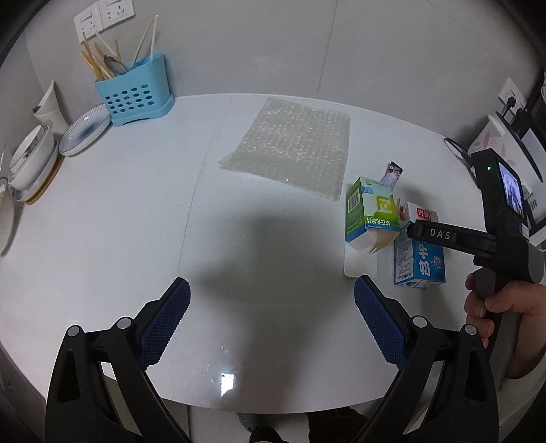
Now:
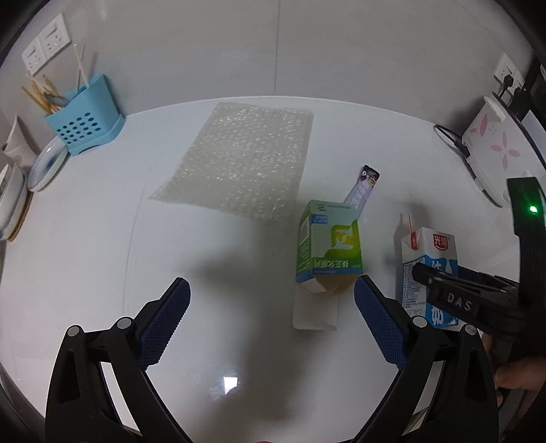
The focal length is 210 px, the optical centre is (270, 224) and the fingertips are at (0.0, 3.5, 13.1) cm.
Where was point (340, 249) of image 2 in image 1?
[383, 212]
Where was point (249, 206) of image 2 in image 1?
[304, 181]
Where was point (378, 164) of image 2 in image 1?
[401, 162]
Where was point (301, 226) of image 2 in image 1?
[349, 199]
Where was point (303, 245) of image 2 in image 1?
[353, 211]
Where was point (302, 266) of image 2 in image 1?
[353, 227]
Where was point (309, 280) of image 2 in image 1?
[360, 235]
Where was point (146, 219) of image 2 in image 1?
[210, 183]
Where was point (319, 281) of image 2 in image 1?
[371, 233]
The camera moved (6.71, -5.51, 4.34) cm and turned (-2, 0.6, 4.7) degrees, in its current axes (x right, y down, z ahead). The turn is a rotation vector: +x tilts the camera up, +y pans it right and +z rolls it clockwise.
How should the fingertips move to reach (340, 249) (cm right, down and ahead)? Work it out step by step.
Same point in image 1: (383, 212)
Lens distortion: too large to triangulate
Estimated depth ≈ 18.0 cm
Right of the camera ≈ 6.2 cm
Down from the camera ≈ 2.3 cm
From the fingertips = (right, down, depth) - fingertips = (6.2, 2.3, 18.0) - (0.0, 3.5, 13.1) = (6.2, -1.2, 4.9) cm
Between the fingers? no
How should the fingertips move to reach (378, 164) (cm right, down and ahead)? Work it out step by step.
Same point in image 1: (401, 162)
Lens distortion: too large to triangulate
Estimated depth ≈ 29.0 cm
Right of the camera ≈ 17.0 cm
Down from the camera ≈ -9.5 cm
From the fingertips = (right, down, depth) - fingertips = (17.0, -9.5, 29.0) - (0.0, 3.5, 13.1) = (17.0, -13.0, 15.9) cm
Between the fingers? no
